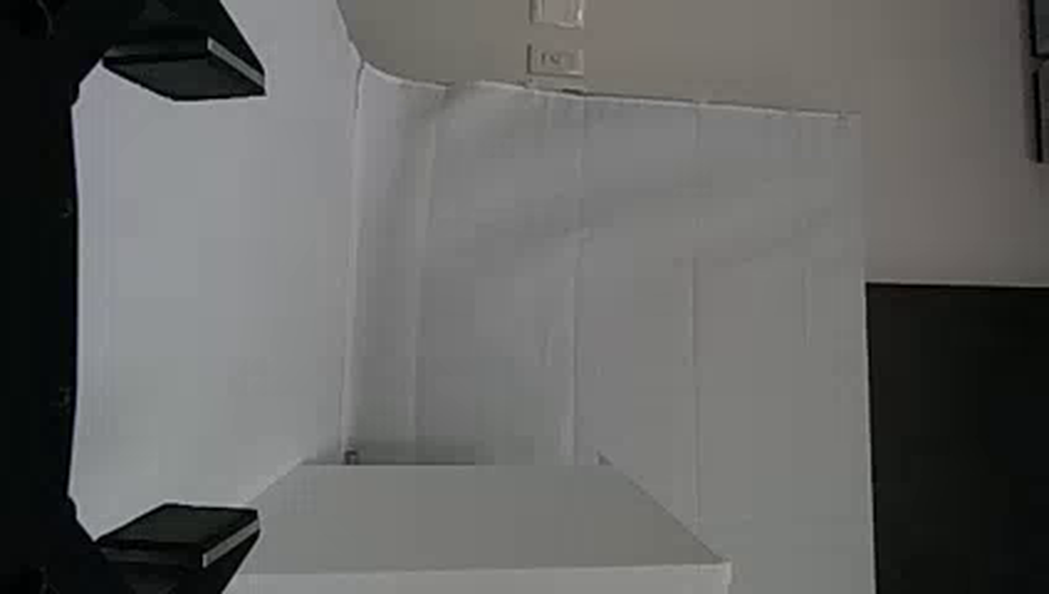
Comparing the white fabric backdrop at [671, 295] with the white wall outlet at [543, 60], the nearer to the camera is the white fabric backdrop.
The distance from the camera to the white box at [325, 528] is 17.7 inches.
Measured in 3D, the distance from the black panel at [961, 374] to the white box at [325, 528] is 51.0 inches.
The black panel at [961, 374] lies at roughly 44.5 inches from the camera.
